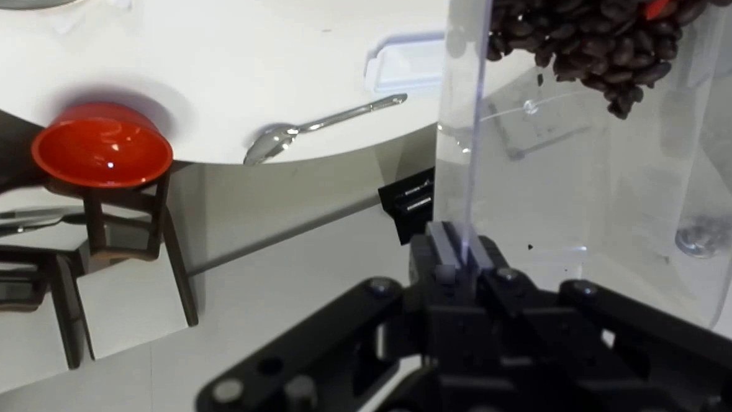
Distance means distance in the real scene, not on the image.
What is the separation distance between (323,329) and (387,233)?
1.470 meters

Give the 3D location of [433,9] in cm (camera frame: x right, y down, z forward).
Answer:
(8.7, -25.5, 58.9)

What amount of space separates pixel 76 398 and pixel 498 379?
220.1 cm

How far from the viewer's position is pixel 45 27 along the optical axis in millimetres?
472

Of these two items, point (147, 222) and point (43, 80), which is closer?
point (43, 80)

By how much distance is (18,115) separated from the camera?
1.889 ft

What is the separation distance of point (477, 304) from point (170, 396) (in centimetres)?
186.4

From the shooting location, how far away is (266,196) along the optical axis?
5.626 ft

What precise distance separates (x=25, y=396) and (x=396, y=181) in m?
1.767

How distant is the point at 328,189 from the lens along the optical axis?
1660 mm

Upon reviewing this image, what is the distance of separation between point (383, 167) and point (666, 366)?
59.87 inches

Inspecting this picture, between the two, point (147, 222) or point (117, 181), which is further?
point (147, 222)

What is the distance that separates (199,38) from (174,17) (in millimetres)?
41

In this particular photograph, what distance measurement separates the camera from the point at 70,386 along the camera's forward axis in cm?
181.9

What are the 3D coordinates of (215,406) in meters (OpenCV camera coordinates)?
(-0.026, 0.035, 0.079)

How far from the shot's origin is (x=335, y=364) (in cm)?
9.7

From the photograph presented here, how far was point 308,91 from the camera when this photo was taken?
68.0cm

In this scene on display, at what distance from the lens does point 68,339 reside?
1.779 meters

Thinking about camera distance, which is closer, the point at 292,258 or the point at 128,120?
the point at 128,120

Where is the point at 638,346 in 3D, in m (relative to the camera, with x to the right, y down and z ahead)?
(0.064, 0.033, 0.108)

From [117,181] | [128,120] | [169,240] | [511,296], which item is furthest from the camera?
[169,240]

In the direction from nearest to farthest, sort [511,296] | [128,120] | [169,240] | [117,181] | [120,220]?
[511,296], [128,120], [117,181], [120,220], [169,240]

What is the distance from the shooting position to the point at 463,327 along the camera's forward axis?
9.8 cm
